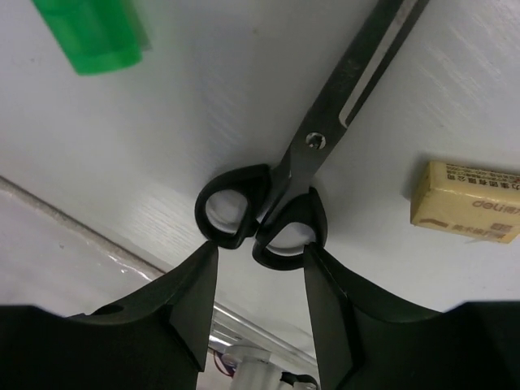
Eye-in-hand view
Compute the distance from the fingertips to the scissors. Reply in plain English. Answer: Distance from the claw tips to the scissors is estimated at 1.1 inches.
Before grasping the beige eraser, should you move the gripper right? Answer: yes
